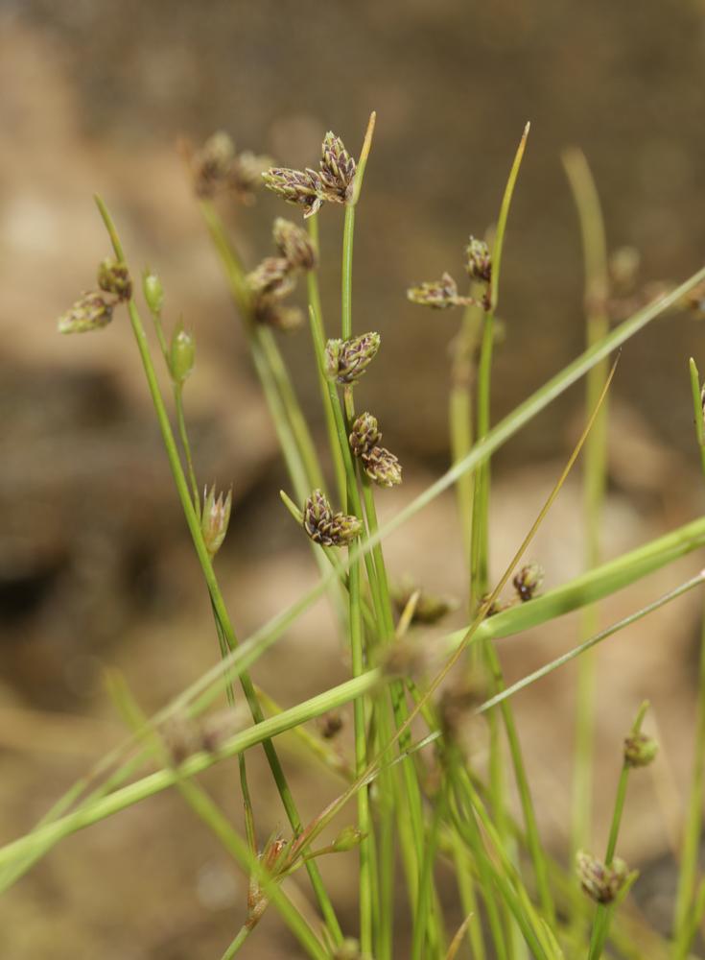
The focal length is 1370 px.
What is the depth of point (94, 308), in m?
0.118
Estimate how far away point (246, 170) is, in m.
0.142
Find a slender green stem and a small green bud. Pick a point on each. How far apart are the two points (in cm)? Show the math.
Slender green stem: at (211, 583), depth ≈ 11.1 cm
Small green bud: at (215, 519), depth ≈ 11.1 cm
Offset in the image plane ≈ 0.5 cm
Depth offset = 11.1 − 11.1 = 0.0 cm
Total distance = √(offset in the image plane² + depth offset²) = √(0.5² + 0.0²) = 0.5 cm
